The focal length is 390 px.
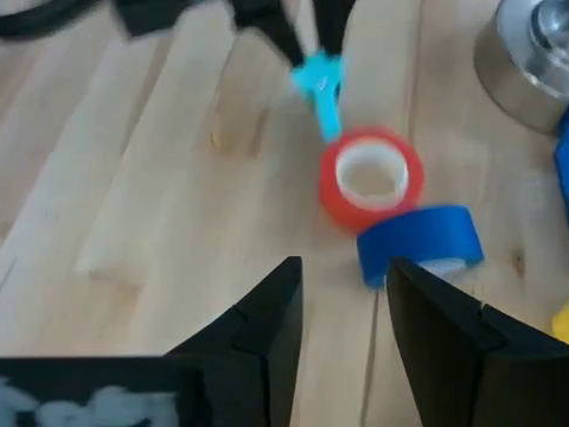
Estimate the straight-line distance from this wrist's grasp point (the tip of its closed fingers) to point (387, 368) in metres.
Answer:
0.120

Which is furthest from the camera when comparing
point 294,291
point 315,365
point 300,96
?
point 300,96

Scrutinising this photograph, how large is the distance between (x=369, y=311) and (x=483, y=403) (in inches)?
6.15

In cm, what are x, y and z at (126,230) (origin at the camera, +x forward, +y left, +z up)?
(24.1, 9.5, -1.0)

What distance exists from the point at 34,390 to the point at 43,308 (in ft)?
0.721

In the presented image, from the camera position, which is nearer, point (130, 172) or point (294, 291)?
point (294, 291)

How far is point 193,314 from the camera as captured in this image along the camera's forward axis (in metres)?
0.219

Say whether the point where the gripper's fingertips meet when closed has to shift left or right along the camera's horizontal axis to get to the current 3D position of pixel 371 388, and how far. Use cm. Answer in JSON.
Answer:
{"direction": "right", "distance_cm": 2.6}

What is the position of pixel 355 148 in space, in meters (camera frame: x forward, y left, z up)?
(0.235, -0.044, 0.040)

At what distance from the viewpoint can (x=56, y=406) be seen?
38 millimetres

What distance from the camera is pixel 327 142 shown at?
256mm

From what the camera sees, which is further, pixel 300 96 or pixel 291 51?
pixel 300 96

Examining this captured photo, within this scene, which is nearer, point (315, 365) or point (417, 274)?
point (417, 274)

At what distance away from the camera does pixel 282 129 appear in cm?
26.7

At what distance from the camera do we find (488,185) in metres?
0.243

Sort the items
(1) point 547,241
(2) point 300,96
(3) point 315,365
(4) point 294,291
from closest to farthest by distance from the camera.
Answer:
(4) point 294,291 < (3) point 315,365 < (1) point 547,241 < (2) point 300,96

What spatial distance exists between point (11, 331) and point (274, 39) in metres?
0.212

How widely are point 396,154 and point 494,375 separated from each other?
0.608 feet

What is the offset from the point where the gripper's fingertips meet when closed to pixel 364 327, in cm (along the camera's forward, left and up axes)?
(10.4, -2.5, -4.5)

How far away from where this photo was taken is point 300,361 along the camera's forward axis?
0.678 feet

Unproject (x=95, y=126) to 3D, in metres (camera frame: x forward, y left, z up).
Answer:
(0.273, 0.128, 0.059)

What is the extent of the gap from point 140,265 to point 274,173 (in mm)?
97

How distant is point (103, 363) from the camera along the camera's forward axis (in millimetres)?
36

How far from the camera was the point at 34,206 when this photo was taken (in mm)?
250

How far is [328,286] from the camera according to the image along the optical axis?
0.222 meters

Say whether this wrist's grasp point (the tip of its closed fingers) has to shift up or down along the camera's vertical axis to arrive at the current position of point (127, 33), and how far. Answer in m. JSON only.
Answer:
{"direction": "up", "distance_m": 0.107}

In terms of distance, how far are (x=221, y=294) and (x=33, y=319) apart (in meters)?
0.102
